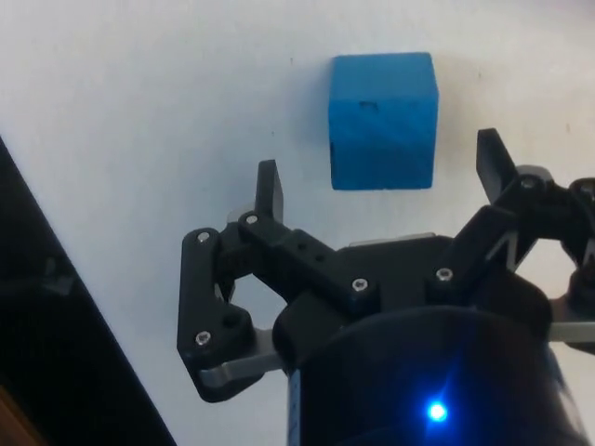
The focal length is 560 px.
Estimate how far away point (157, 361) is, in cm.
47.3
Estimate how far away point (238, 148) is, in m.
0.331
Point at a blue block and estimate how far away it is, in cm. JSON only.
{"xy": [383, 104], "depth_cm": 24.5}
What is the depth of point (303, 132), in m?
0.320
